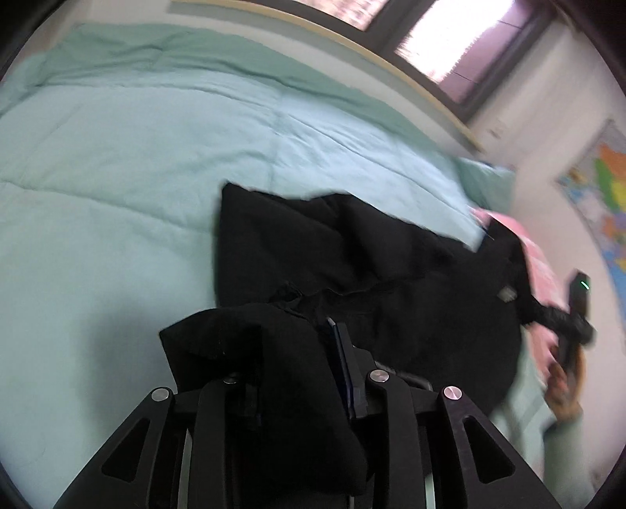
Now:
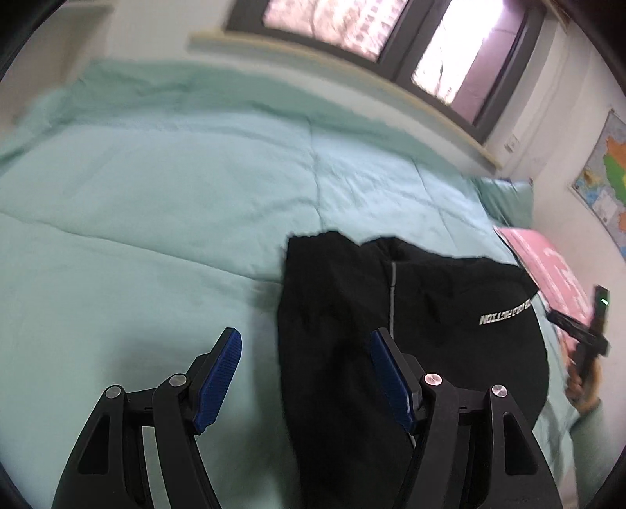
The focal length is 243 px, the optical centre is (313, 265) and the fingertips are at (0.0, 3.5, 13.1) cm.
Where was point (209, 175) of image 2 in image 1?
[159, 127]
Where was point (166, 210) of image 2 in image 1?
[110, 160]
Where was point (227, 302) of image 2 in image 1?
[153, 250]
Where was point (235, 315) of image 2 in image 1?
[161, 264]
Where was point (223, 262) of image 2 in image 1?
[155, 209]
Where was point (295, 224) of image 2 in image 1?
[239, 175]
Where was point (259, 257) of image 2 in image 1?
[194, 206]
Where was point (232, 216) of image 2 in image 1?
[173, 165]
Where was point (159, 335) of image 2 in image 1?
[84, 281]
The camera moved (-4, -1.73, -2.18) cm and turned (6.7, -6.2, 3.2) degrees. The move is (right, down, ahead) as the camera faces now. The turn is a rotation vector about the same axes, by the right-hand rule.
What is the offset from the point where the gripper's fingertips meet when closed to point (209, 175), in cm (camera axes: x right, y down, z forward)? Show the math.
Match in image 1: (159, 127)
Lens distortion: too large to triangulate
Estimated depth ≈ 28.8 cm
Right of the camera ≈ -13.9 cm
Down from the camera ≈ -12.0 cm
Offset = (right, down, depth) − fingertips = (-13.9, -12.0, 28.8) − (0.0, 3.5, 13.1) = (-13.9, -15.5, 15.7) cm
Between the fingers? no
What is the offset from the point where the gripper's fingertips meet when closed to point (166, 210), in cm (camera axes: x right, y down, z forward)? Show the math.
Match in image 1: (110, 160)
Lens distortion: too large to triangulate
Estimated depth ≈ 22.9 cm
Right of the camera ≈ -16.2 cm
Down from the camera ≈ -6.0 cm
Offset = (right, down, depth) − fingertips = (-16.2, -6.0, 22.9) − (0.0, 3.5, 13.1) = (-16.2, -9.5, 9.8) cm
Between the fingers? no
